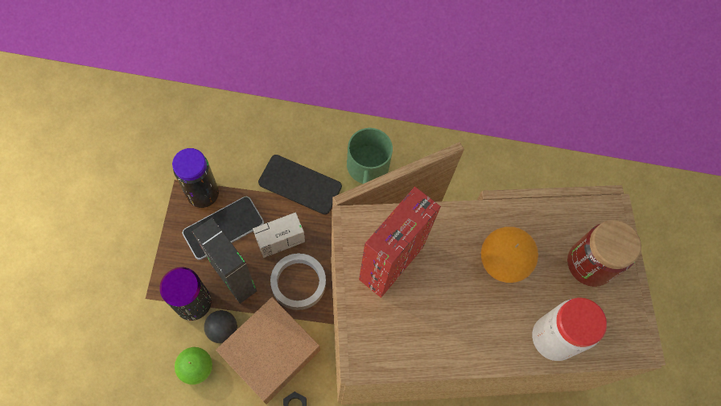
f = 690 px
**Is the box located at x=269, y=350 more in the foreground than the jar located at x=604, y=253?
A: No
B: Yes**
A

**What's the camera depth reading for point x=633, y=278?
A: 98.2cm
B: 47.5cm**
A

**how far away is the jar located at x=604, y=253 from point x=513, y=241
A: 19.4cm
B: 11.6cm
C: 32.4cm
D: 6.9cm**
B

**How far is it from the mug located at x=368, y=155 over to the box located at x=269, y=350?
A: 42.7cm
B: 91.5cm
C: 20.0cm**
A

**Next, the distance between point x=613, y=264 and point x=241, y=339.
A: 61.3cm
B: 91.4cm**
A

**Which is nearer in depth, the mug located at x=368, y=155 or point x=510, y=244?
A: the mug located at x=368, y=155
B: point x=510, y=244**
B

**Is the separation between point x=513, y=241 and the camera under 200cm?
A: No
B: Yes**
B

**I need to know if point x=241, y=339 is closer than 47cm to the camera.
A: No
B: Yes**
A

